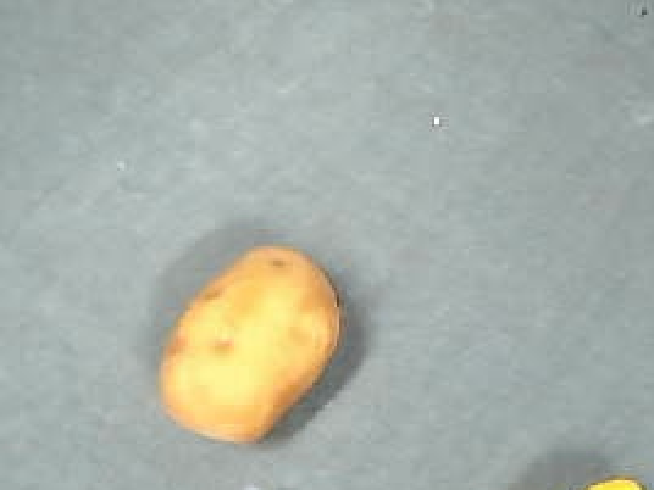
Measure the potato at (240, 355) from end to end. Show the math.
True size: about 8.8 cm
Edges: (178, 422), (320, 271)
Apparent size = sqrt((320 - 178)^2 + (422 - 271)^2) = 207 px
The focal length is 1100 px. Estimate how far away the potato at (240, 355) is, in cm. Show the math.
Depth = focal length * true size / apparent size = 1100 * 8.8 / 207 = 46.8 cm
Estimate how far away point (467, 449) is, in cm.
48.6
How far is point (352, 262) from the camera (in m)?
0.52
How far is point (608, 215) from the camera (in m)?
0.54
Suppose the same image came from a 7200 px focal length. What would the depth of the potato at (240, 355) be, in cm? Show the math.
Depth = focal length * true size / apparent size = 7200 * 8.8 / 207 = 306.1 cm
